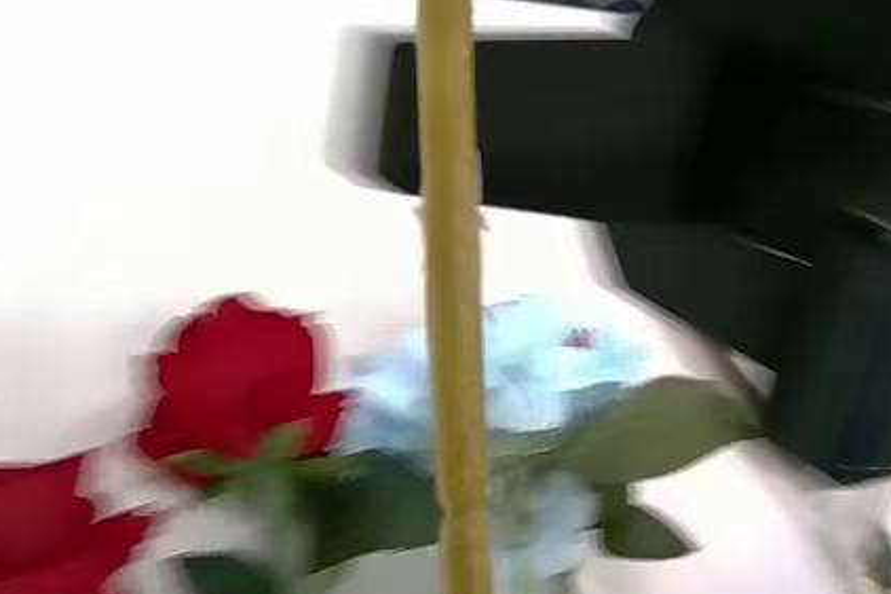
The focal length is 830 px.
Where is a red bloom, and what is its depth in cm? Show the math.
Location: (229, 375)
Edge pixels: (223, 301), (247, 458)
Apparent size = sqrt((247 - 223)^2 + (458 - 301)^2) = 159 px
Real size ≈ 6.2 cm
Distance from the camera = focal length * real size / apparent size = 830 * 6.2 / 159 = 32.4 cm
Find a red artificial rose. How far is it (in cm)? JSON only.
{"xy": [45, 554], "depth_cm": 24.0}
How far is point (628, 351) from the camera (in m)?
0.45
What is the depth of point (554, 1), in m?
2.47
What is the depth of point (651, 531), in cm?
47.3
